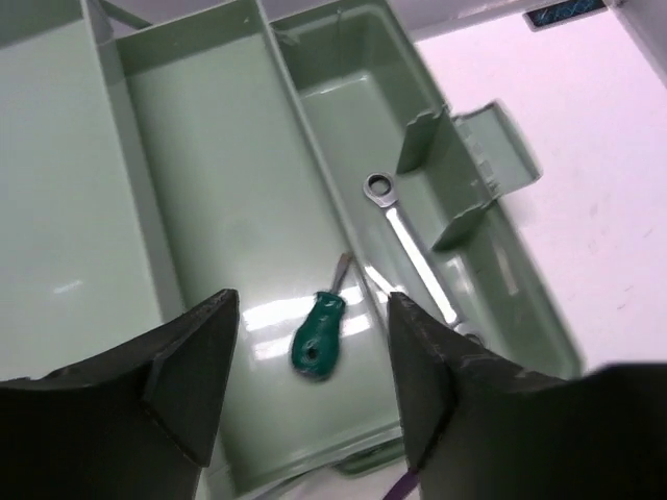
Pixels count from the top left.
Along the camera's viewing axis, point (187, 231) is 0.328 m out.
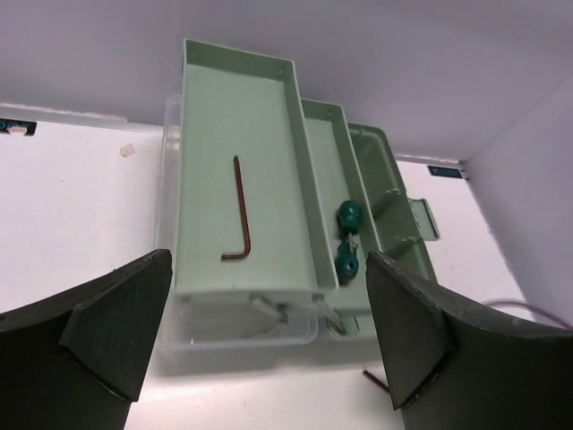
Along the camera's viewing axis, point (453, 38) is 0.630 m out.
